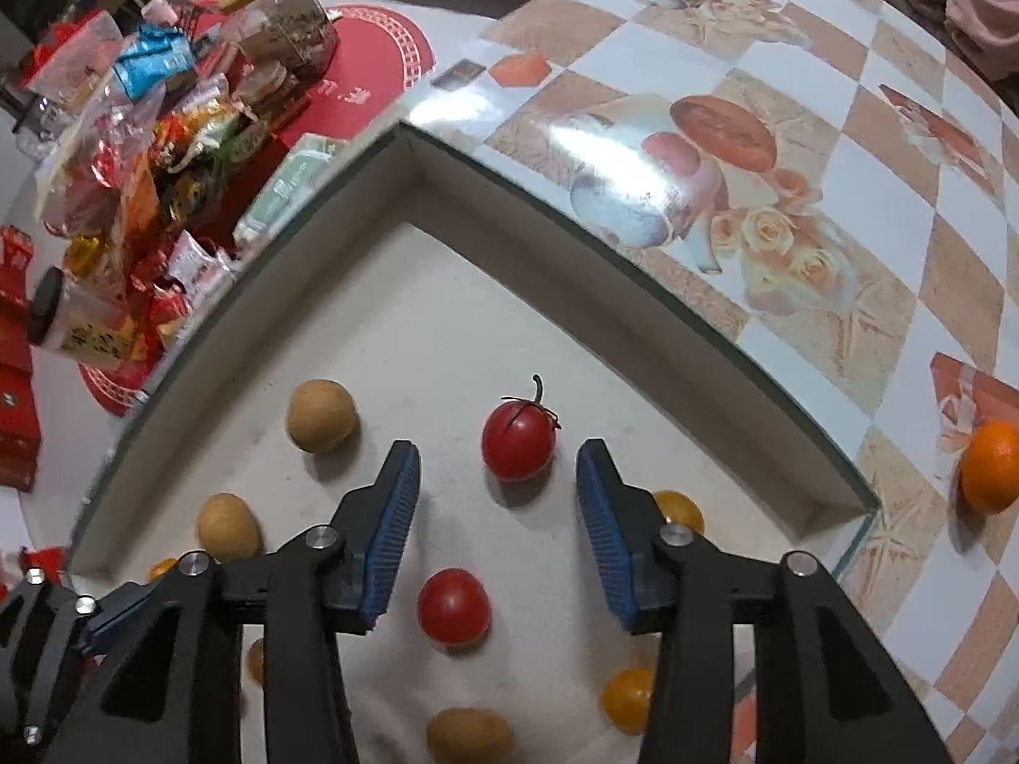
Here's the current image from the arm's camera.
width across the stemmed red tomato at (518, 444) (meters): 0.025
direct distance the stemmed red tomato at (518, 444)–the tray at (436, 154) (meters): 0.105
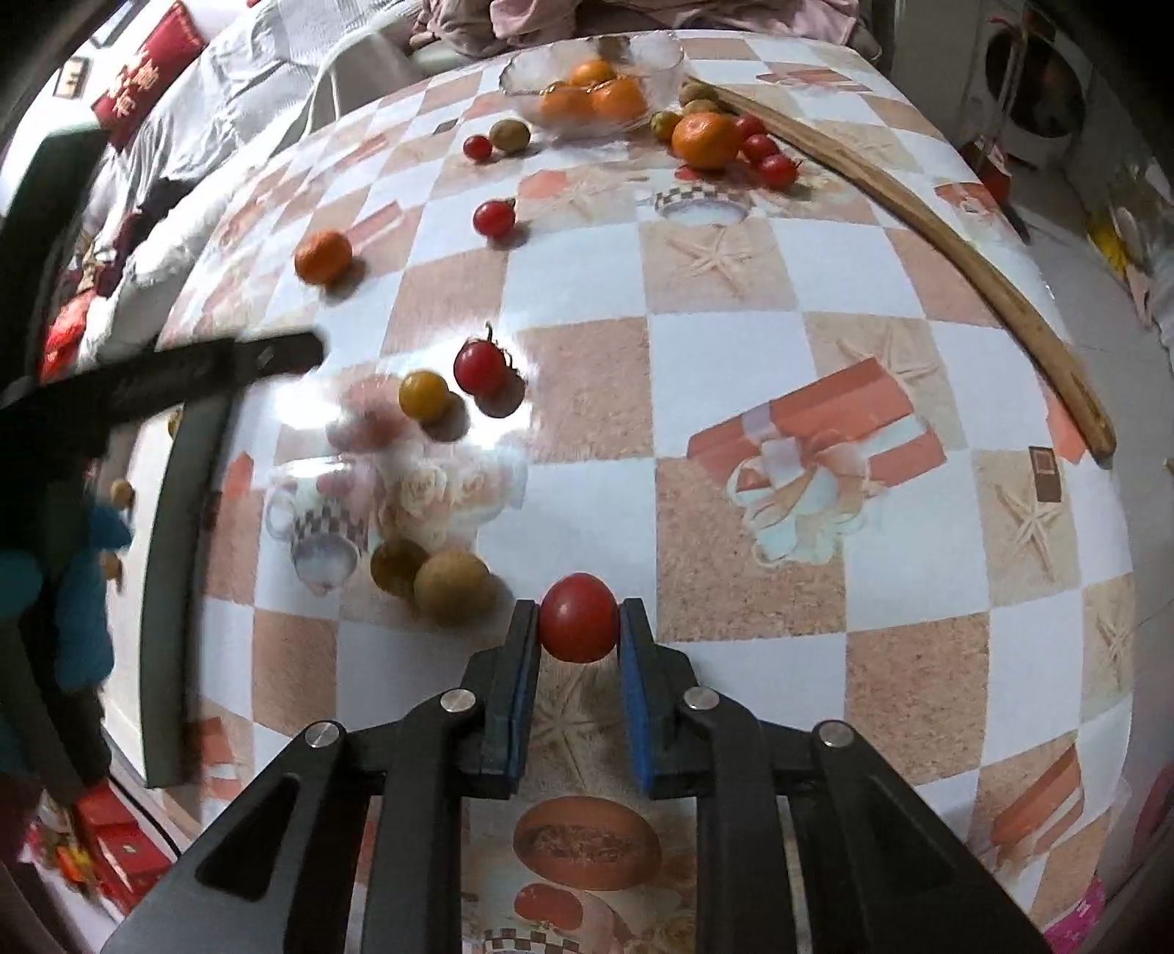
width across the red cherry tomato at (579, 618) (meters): 0.020
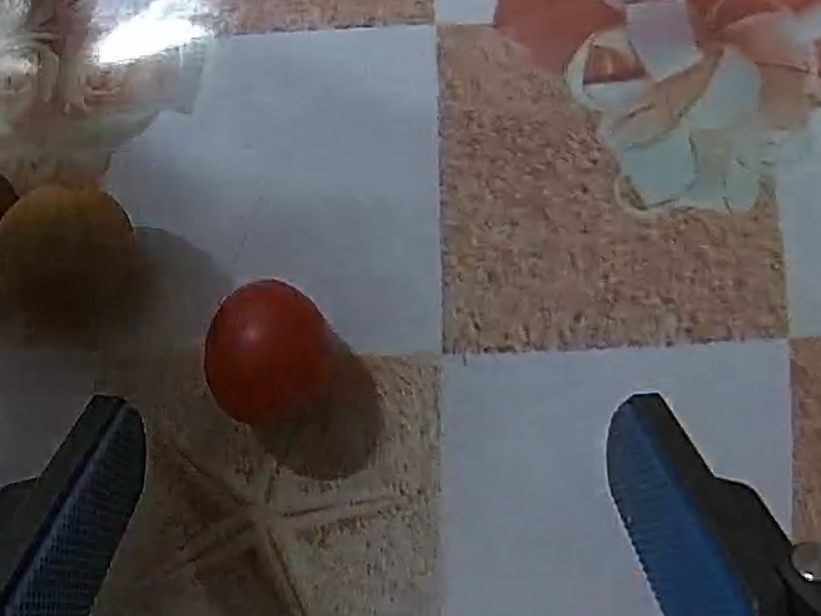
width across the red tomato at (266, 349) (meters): 0.023
